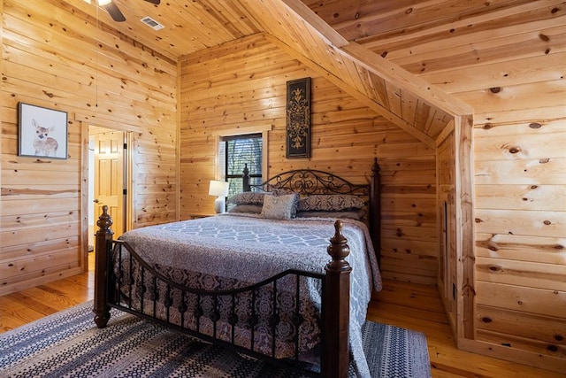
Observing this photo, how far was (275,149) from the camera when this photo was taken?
4055 millimetres

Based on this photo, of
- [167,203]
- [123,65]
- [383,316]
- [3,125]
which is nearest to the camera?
[383,316]

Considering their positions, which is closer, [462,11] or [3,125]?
[462,11]

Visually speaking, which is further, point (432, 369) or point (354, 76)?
point (354, 76)

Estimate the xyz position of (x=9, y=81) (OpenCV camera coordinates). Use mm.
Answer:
(-2915, -1140, 2906)

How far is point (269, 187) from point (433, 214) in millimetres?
2142

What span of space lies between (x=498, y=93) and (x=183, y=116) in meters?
4.52

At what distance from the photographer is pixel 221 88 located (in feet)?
14.8

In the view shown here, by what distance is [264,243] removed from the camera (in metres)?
1.81

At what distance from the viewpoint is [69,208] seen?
135 inches

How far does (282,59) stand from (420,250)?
10.4ft

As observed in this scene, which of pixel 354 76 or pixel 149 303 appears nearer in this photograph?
pixel 149 303

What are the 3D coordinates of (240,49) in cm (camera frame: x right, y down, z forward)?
(-69, -224, 437)

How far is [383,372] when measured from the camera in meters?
1.66

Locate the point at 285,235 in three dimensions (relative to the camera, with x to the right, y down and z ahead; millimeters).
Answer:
(17, 358, 2086)

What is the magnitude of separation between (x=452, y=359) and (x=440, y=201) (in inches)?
59.7

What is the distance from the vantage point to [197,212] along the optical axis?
4734 mm

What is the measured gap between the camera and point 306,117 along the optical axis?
379 cm

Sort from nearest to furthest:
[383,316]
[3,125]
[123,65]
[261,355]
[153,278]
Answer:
[261,355] → [153,278] → [383,316] → [3,125] → [123,65]

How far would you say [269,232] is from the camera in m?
2.23

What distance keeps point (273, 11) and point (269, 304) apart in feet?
9.12

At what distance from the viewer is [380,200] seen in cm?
337

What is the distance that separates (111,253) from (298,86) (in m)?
3.03
